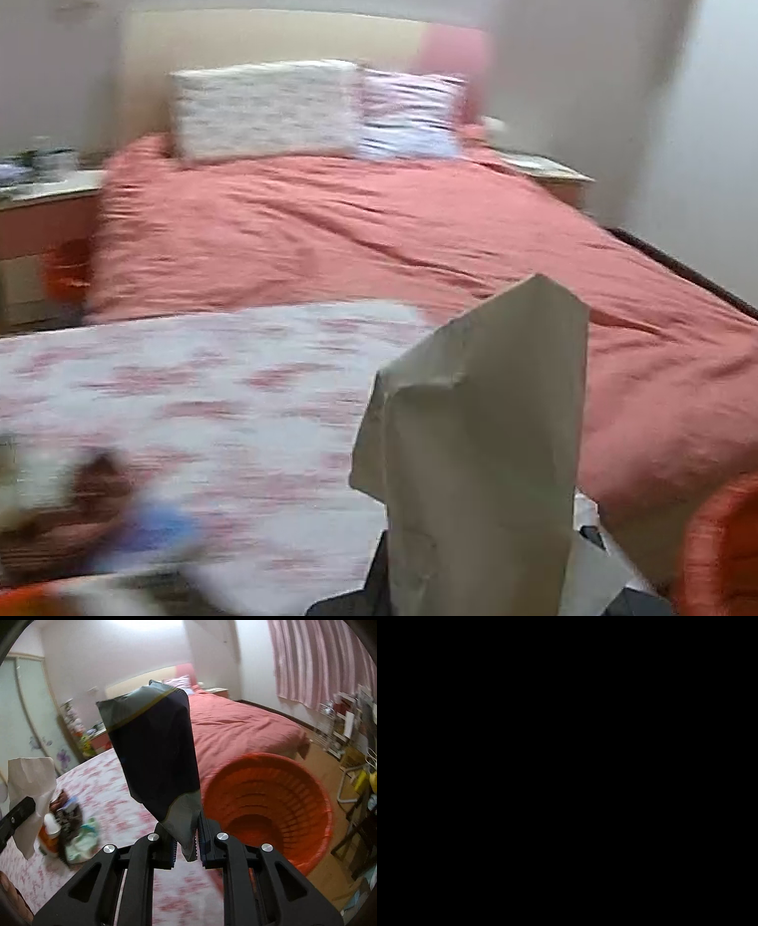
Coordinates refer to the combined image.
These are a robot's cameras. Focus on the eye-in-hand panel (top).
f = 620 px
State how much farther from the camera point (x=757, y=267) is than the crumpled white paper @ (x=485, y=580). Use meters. 2.37 m.
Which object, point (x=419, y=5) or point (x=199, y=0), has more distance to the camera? Point (x=419, y=5).
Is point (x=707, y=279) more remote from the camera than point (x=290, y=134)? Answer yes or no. Yes.
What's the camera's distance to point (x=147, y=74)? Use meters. 2.00 m.
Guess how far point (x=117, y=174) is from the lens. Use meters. 1.80 m.
